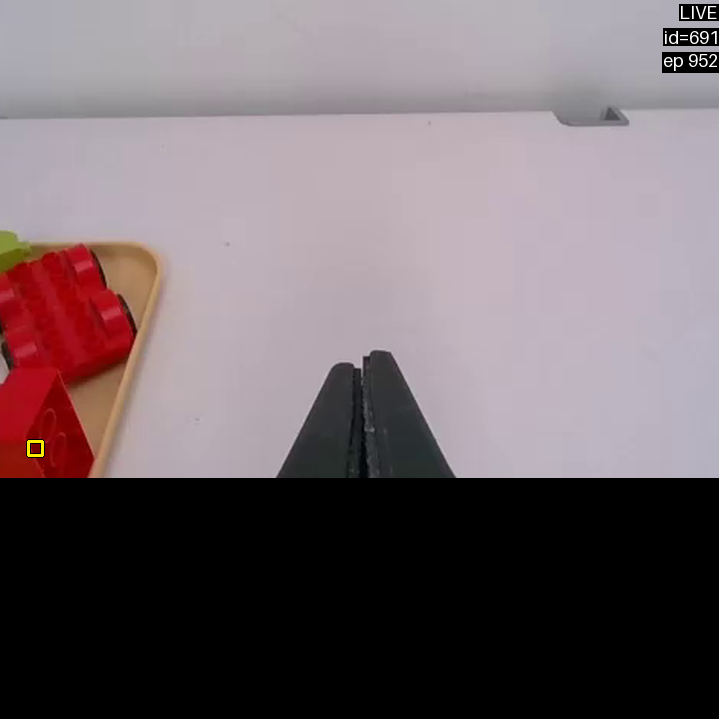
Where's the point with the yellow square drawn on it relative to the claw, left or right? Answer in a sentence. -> The lateral correction needed for the point with the yellow square drawn on it is to the left.
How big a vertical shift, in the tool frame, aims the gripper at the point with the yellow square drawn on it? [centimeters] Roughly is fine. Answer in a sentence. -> In the wrist camera image, the vertical offset of the point with the yellow square drawn on it from the gripper's pointing line is 12 cm down.
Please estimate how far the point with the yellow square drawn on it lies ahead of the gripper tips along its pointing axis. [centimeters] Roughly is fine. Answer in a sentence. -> The remaining forward travel before the fingers are even with the point with the yellow square drawn on it is 9 cm.
